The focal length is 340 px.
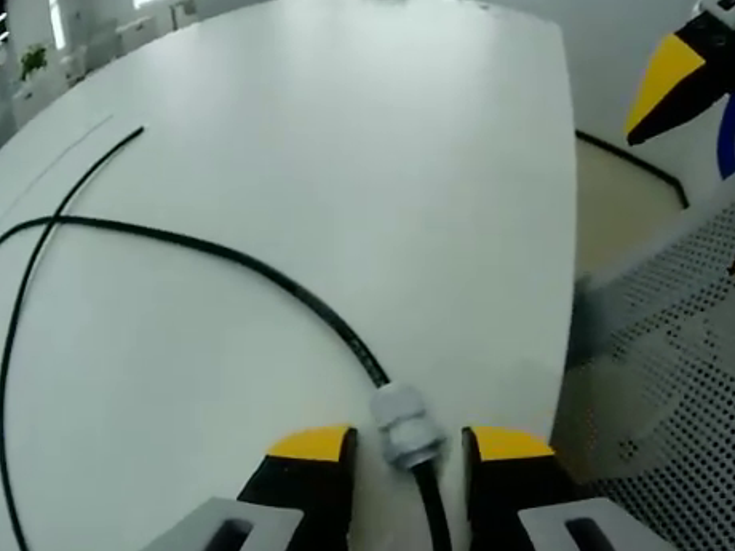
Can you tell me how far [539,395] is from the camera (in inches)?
5.06

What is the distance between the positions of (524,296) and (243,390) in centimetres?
14.3

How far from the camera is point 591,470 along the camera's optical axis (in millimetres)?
109

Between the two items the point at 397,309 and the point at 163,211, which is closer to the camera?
the point at 397,309

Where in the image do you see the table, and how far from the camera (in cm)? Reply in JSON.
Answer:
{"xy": [371, 130], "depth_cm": 25.9}

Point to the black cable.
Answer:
(345, 336)

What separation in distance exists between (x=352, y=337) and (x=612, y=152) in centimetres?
231.9

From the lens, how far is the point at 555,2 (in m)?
1.194

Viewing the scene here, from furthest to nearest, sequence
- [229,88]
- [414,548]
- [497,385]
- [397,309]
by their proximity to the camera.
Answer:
[229,88] → [397,309] → [497,385] → [414,548]

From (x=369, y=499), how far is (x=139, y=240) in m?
0.203

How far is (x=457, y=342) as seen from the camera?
147 millimetres

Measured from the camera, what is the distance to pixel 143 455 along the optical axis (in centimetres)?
11.1

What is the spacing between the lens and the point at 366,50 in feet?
1.364

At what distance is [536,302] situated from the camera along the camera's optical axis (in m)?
0.159

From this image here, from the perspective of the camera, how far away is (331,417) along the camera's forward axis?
0.417ft

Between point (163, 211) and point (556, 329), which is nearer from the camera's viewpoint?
point (556, 329)

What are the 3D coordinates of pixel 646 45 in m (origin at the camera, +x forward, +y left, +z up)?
(1.047, -1.491, 1.307)

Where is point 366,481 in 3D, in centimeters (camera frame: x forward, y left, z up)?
(11.1, 0.2, -7.8)

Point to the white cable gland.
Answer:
(408, 425)

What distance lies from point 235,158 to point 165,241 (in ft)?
0.291
